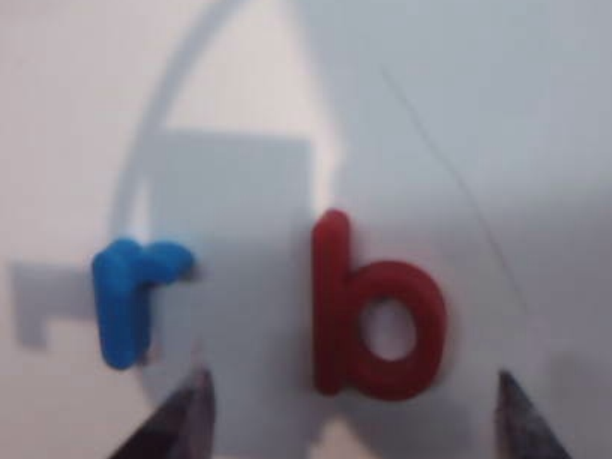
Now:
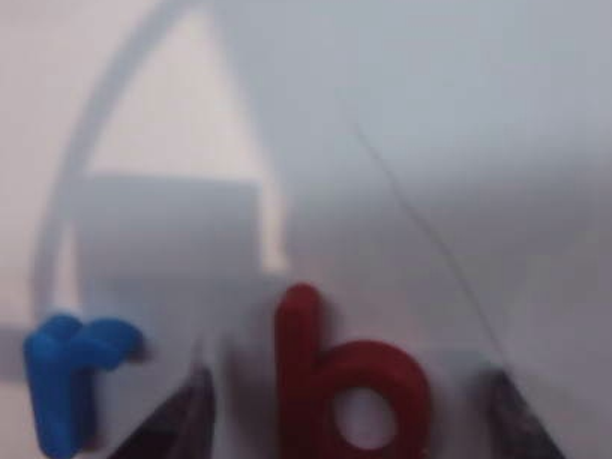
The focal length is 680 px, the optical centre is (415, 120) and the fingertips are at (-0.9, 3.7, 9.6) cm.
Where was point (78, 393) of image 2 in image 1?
[138, 307]
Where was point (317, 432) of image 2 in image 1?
[346, 341]
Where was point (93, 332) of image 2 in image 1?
[155, 251]
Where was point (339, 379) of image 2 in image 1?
[367, 293]
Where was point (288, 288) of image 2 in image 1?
[324, 213]
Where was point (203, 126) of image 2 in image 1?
[266, 77]
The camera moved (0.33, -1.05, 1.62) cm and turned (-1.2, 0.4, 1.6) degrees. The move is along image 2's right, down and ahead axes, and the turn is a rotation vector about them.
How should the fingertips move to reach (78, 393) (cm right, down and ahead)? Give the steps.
In image 1: (138, 307)
Lens distortion: small
With the camera's turn undone = (138, 307) rotated by (1.2, -0.4, -1.6) degrees = (139, 300)
Shift in y = 300 - 393 = -93 px
Pixels from centre = 300 - 120 = 180 px
Depth = (focal length · move down - pixels from centre · move ahead) / shift = (680 · (-1.05) - 180 · 1.62) / (-93) = (-714 - 291.6) / (-93) = -1005.6 / (-93) = 10.8 cm
Right of the camera = (x - centre x) · depth / focal length = (78 - 415) · 10.8 / 680 = -5.4 cm
Down from the camera = (y - centre y) · depth / focal length = (393 - 120) · 10.8 / 680 = 4.3 cm
Offset = (right, down, depth) - fingertips = (-5.4, 4.3, 10.8) - (-0.9, 3.7, 9.6) = (-4.5, 0.6, 1.2) cm
Between the fingers? maybe
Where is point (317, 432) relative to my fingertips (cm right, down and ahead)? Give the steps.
In image 1: (346, 341)
Lens distortion: small
With the camera's turn undone = (346, 341) rotated by (1.2, -0.4, -1.6) degrees = (348, 327)
Shift in y = 327 - 432 = -105 px
Pixels from centre = 327 - 120 = 207 px
Depth = (focal length · move down - pixels from centre · move ahead) / shift = (680 · (-1.05) - 207 · 1.62) / (-105) = (-714 - 335.34) / (-105) = -1049.34 / (-105) = 10.0 cm
Right of the camera = (x - centre x) · depth / focal length = (317 - 415) · 10.0 / 680 = -1.4 cm
Down from the camera = (y - centre y) · depth / focal length = (432 - 120) · 10.0 / 680 = 4.6 cm
Offset = (right, down, depth) - fingertips = (-1.4, 4.6, 10.0) - (-0.9, 3.7, 9.6) = (-0.5, 0.9, 0.4) cm
Between the fingers? yes
